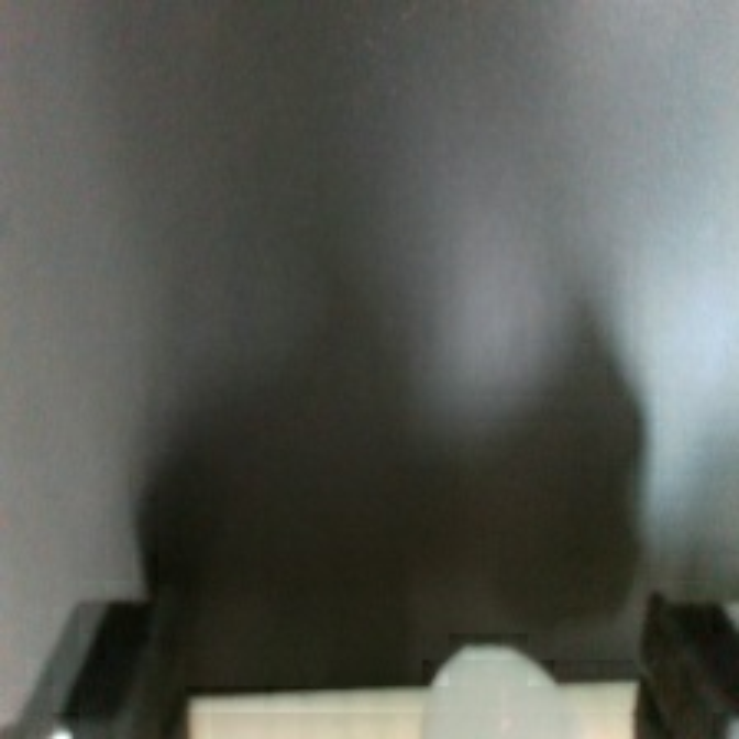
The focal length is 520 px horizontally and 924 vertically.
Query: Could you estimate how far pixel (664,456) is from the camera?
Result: ~3 inches.
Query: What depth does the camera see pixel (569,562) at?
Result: ~4 inches.
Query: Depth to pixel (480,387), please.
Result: ~3 inches.
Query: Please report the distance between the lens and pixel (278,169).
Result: ~3 inches.
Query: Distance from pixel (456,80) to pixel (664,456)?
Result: ~2 inches.
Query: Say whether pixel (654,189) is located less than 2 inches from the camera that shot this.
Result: No.
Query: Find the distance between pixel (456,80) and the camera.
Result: ~3 inches.
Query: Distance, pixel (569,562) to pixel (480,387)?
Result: ~1 inch.
